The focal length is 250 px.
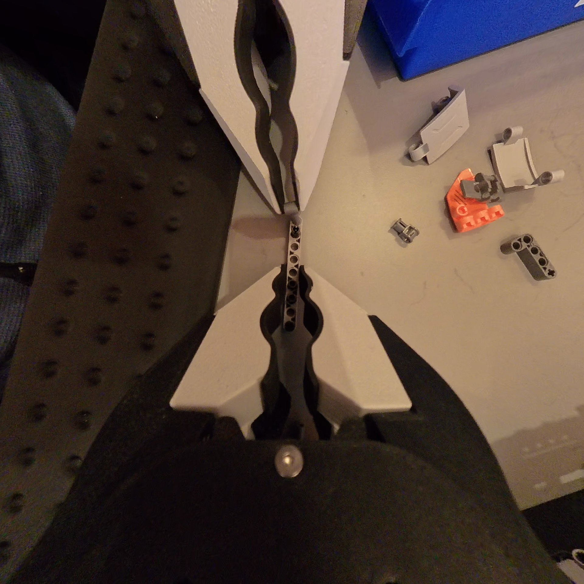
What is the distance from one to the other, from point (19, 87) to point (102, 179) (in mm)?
115

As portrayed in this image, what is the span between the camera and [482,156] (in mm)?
165

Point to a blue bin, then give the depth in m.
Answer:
(474,31), 0.148 m

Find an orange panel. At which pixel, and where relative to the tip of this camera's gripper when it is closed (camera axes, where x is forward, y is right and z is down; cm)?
(471, 208), offset (0.2, 11.2, -3.8)

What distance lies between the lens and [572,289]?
0.511ft

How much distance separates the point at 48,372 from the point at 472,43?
317 mm

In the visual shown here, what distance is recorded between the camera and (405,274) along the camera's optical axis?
0.512 ft

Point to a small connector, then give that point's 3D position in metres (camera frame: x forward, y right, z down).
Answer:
(405, 232), at (0.154, 0.071, -0.037)

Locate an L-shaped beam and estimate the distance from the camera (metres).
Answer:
(530,256), 0.150 metres

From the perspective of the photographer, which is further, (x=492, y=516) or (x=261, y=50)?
(x=261, y=50)

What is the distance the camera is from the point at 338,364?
0.246ft

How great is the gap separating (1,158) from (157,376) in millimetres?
184

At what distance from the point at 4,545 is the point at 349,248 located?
0.233 m

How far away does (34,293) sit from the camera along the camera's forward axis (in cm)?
13.1

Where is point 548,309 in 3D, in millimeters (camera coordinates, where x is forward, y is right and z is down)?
(154, 161, 11)

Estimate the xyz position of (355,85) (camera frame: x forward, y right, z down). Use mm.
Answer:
(170, 44, -144)

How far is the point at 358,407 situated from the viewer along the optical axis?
0.064 meters

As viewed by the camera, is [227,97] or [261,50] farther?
[261,50]

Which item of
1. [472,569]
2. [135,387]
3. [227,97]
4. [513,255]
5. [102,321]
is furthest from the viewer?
[513,255]

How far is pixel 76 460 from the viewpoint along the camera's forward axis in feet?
0.400

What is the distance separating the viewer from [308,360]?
0.076 metres
